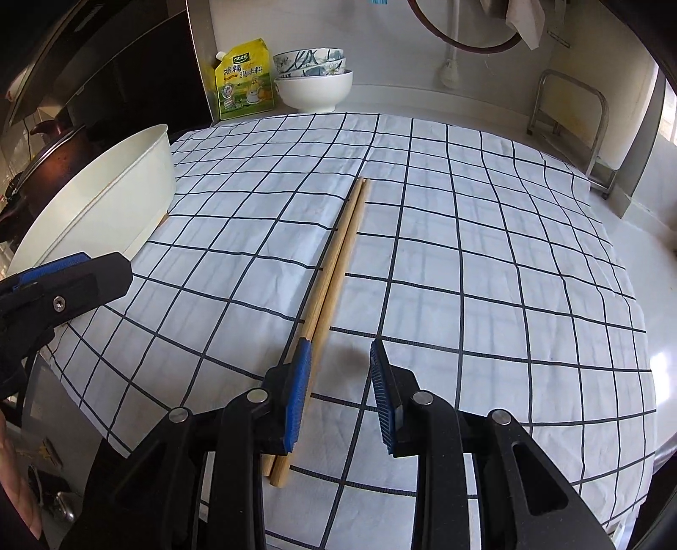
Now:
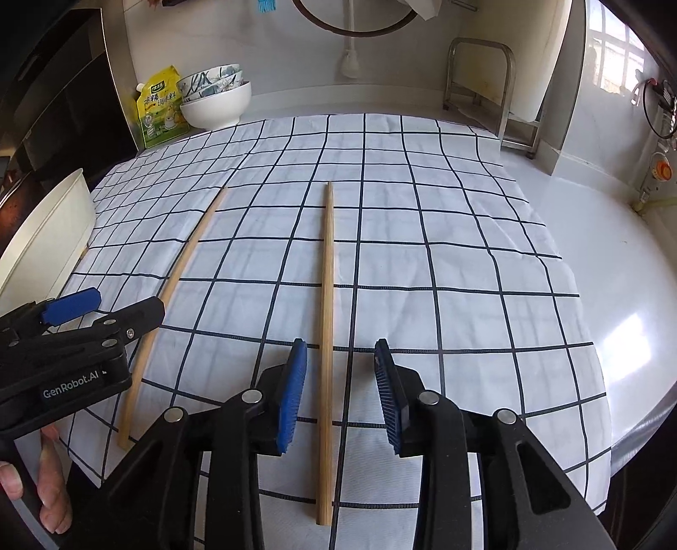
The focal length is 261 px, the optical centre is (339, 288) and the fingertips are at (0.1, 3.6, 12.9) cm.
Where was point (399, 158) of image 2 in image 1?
[511, 183]
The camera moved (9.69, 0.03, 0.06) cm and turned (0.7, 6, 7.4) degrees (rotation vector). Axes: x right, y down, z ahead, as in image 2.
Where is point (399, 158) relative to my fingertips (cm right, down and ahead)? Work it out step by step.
Same point in image 1: (511, 183)
Lens distortion: too large to triangulate
Estimated depth ≈ 24.7 cm
Right of the camera ≈ 6.3 cm
Down from the camera ≈ -13.8 cm
Offset = (right, down, depth) - fingertips = (6.3, -13.8, 24.7) - (0.1, 3.6, 12.9) = (6.2, -17.4, 11.8) cm
Is that point where the fingertips would close? no
